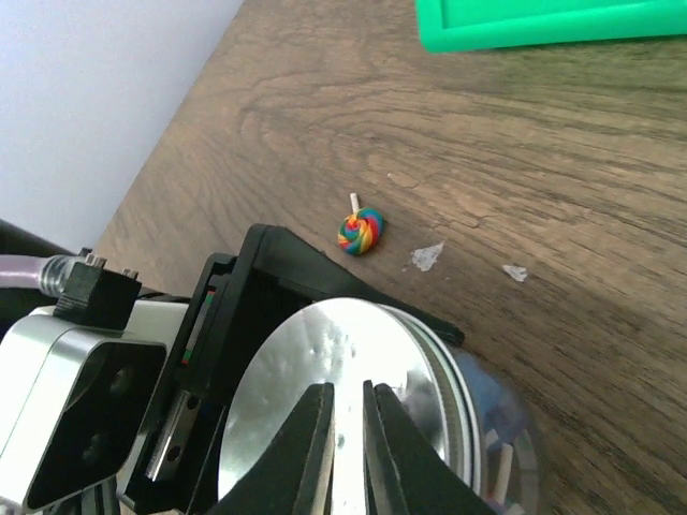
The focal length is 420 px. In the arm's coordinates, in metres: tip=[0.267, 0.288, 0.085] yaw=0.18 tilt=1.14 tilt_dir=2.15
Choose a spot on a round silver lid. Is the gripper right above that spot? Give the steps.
Round silver lid: pixel (345, 342)
Going straight down, the gripper lands at: (372, 414)
Error right in the image ≈ -0.008 m
Error up in the image ≈ 0.020 m
Image right, in the arm's axes = (cos(yaw), sin(yaw)) = (cos(0.18), sin(0.18)) = (0.984, 0.179)
Image up, in the arm's axes = (-sin(yaw), cos(yaw)) = (-0.179, 0.984)
Move = error right * image right + error up * image up = -0.008 * (0.984, 0.179) + 0.020 * (-0.179, 0.984) = (-0.011, 0.018) m
New position = tip + move = (0.267, 0.288) + (-0.011, 0.018) = (0.256, 0.306) m
Length of the move = sqrt((-0.011)^2 + 0.018^2) = 0.021 m
Lined up (within 0.02 m)? 0.021 >= 0.02, so no
